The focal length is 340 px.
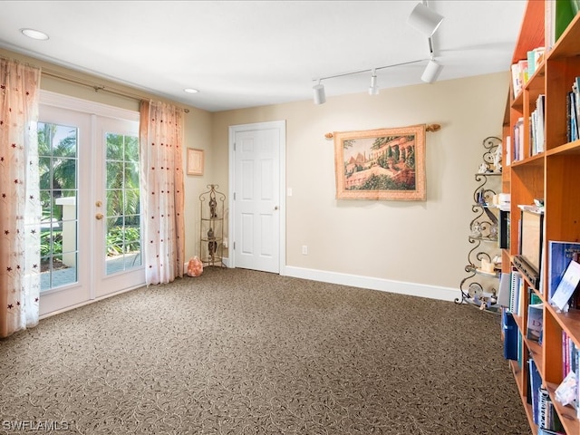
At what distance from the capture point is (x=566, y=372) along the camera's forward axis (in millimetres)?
1301

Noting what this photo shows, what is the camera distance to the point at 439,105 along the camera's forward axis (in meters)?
3.72

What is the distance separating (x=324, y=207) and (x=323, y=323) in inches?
69.8

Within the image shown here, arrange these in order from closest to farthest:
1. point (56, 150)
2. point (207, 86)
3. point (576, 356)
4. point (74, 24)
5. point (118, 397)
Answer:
point (576, 356) → point (118, 397) → point (74, 24) → point (56, 150) → point (207, 86)

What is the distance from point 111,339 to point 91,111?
7.70 feet

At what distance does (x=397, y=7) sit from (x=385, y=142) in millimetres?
1874

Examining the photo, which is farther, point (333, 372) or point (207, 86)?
point (207, 86)

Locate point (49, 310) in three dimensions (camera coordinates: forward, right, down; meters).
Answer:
(3.26, -2.32, 0.90)

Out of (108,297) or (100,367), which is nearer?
(100,367)

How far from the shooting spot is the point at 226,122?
5.21 metres

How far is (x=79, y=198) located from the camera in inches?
137

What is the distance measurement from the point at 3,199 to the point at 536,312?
3772mm

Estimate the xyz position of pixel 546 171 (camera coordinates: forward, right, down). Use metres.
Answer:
(1.33, 1.01, -0.18)

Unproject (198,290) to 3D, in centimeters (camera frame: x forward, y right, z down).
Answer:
(402, -108, 87)

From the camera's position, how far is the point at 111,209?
383 cm

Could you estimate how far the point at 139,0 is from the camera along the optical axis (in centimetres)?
215

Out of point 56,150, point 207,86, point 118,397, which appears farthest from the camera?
point 207,86

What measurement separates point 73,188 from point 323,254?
2.95 meters

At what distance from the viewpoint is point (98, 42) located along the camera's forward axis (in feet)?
9.04

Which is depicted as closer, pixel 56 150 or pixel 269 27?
pixel 269 27

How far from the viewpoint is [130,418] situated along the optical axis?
70.1 inches

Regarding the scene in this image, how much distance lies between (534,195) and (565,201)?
0.95 m

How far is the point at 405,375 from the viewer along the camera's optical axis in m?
2.20
